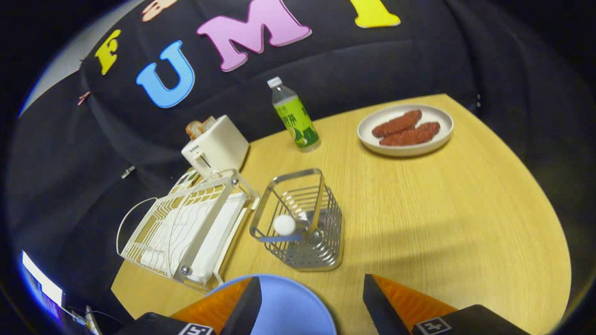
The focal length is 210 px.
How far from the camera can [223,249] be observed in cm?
30.7

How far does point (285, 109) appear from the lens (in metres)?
0.43

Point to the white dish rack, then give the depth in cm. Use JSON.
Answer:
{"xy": [186, 230], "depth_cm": 43.3}

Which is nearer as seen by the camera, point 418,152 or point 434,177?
point 434,177

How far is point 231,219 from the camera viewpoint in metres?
0.36

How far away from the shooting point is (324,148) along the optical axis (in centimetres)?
47.1

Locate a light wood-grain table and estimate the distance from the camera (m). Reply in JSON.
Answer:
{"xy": [441, 214], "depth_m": 0.204}

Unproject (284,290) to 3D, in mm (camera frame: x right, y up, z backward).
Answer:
(-19, -164, -204)

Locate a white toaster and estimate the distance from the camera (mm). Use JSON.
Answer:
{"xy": [216, 145], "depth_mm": 511}

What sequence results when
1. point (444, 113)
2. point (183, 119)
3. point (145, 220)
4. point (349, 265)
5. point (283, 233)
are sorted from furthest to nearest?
point (183, 119) → point (145, 220) → point (444, 113) → point (349, 265) → point (283, 233)

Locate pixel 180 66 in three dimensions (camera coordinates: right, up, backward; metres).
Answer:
(-0.457, 0.471, -0.624)

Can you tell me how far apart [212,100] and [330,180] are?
2.014 ft

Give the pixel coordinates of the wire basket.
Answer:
(301, 220)

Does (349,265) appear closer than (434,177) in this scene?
Yes

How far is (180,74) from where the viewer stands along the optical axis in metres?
0.65

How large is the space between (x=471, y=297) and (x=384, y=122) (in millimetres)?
421

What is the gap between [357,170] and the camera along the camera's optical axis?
1.152 ft

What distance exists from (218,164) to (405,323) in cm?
54.6

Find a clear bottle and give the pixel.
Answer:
(295, 115)

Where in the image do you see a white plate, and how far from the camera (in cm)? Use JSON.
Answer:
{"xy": [405, 129], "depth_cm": 36.9}

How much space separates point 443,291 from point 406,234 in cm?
9.2

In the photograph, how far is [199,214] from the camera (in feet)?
1.53

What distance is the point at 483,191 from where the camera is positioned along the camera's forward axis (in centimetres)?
19.4
